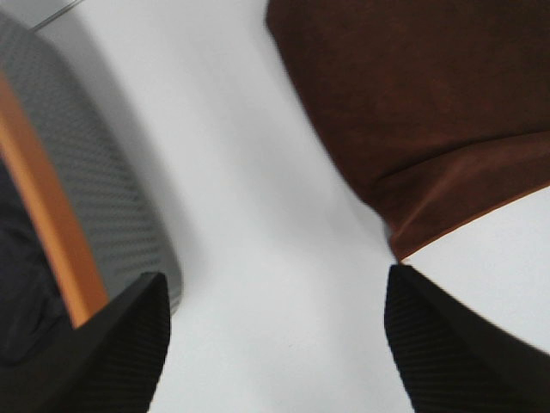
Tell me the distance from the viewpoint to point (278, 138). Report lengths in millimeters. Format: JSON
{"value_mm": 418}
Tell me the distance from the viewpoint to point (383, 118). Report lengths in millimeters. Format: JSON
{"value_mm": 404}
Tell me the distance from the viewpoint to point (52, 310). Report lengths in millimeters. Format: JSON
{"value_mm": 346}
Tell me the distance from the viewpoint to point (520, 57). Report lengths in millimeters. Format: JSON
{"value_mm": 388}
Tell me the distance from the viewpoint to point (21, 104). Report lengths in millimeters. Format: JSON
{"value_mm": 285}
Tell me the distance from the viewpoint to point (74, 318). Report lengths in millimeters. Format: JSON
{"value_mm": 232}
